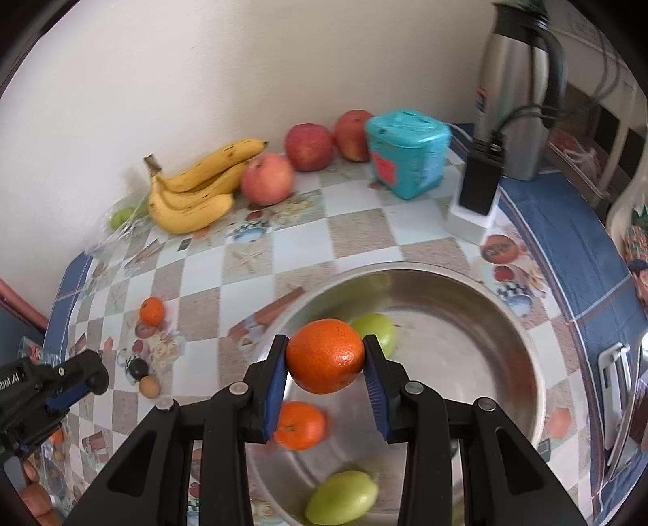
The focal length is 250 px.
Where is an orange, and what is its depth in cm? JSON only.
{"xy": [325, 355], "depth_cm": 9.5}
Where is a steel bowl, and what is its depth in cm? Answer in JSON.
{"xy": [460, 342], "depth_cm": 17.9}
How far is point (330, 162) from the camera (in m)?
0.35
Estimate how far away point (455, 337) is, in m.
0.18
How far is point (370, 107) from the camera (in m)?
0.34
